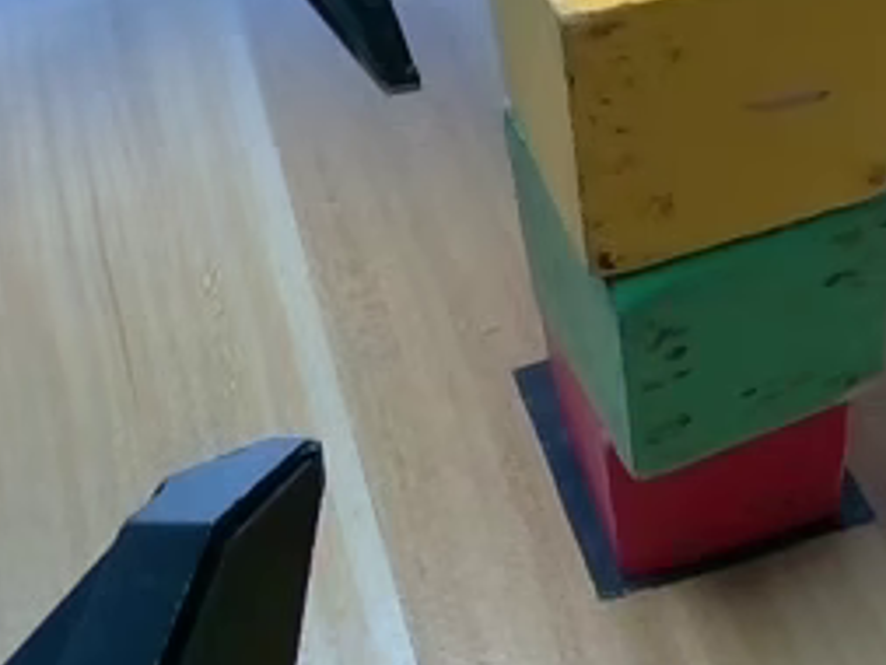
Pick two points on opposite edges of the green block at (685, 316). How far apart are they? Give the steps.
Real size: about 5.2 cm
Endpoints: (537, 289), (885, 354)
Size in pixels = sqrt((885 - 537)^2 + (354 - 289)^2) = 354 px
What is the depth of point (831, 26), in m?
0.152
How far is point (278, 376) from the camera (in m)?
0.272
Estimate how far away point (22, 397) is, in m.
0.275
